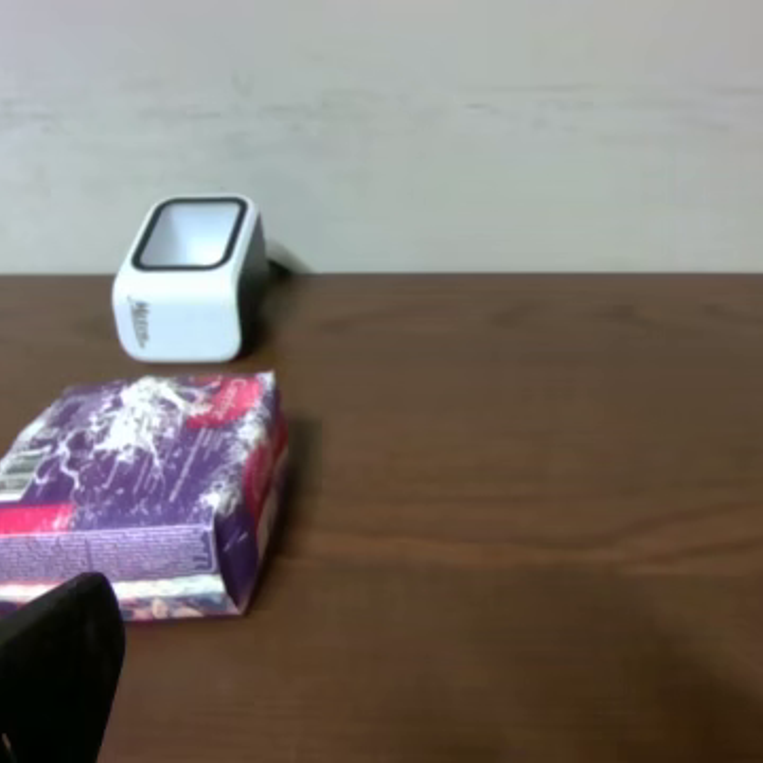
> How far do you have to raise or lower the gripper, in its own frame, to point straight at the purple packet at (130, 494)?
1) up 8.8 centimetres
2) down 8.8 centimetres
2
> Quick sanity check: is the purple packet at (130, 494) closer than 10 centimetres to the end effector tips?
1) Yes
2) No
2
